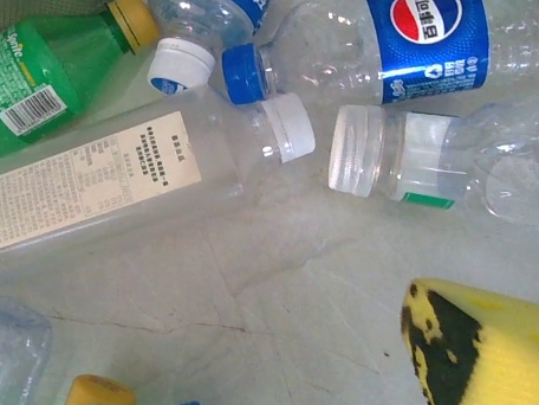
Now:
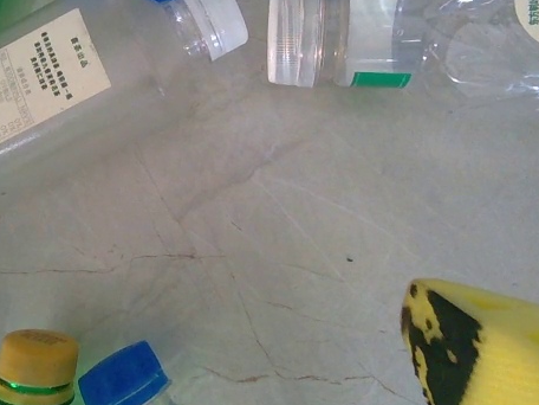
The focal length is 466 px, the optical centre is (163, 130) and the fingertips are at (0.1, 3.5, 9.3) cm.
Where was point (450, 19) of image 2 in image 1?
[493, 161]
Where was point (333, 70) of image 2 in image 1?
[387, 186]
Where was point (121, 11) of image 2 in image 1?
[214, 117]
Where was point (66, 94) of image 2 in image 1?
[163, 181]
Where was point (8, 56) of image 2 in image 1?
[117, 142]
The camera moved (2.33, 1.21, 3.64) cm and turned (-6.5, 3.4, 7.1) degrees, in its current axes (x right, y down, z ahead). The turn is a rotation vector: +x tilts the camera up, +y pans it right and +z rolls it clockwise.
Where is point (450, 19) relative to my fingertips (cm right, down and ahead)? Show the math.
Same point in image 1: (493, 161)
Lens distortion: small
Without the rotation = (493, 161) rotated by (6.5, -3.4, -7.1) degrees = (452, 70)
Disparity in y = 70 - 19 = 51 px
Pixels from centre = 70 - 130 = -60 px
Depth = (focal length * move down - pixels from centre * move ahead) / disparity = (466 * 1.21 - (-60) * 3.64) / 51 = (563.86 - (-218.4)) / 51 = 782.26 / 51 = 15.3 cm
Right of the camera: about 9.6 cm
Down from the camera: about -3.7 cm
From the fingertips = (right, down, depth) - fingertips = (9.6, -3.7, 15.3) - (0.1, 3.5, 9.3) = (9.5, -7.2, 6.0) cm
Would the fingertips close on that exact spot? no
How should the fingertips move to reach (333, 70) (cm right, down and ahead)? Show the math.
Same point in image 1: (387, 186)
Lens distortion: small
Without the rotation = (387, 186) rotated by (6.5, -3.4, -7.1) degrees = (355, 107)
Disparity in y = 107 - 70 = 37 px
Pixels from centre = 107 - 130 = -23 px
Depth = (focal length * move down - pixels from centre * move ahead) / disparity = (466 * 1.21 - (-23) * 3.64) / 37 = (563.86 - (-83.72)) / 37 = 647.58 / 37 = 17.5 cm
Right of the camera = (x - centre x) * depth / focal length = (333 - 163) * 17.5 / 466 = 6.4 cm
Down from the camera = (y - centre y) * depth / focal length = (70 - 130) * 17.5 / 466 = -2.3 cm
From the fingertips = (right, down, depth) - fingertips = (6.4, -2.3, 17.5) - (0.1, 3.5, 9.3) = (6.3, -5.8, 8.2) cm
Would the fingertips close on that exact spot? no
